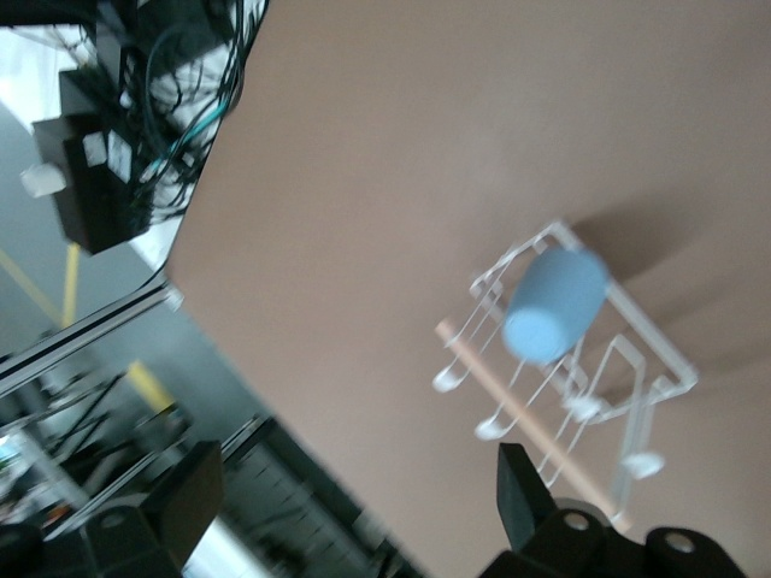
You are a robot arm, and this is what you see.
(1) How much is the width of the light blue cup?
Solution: 6.6 cm or so.
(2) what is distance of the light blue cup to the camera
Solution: The light blue cup sits about 37.4 cm away.
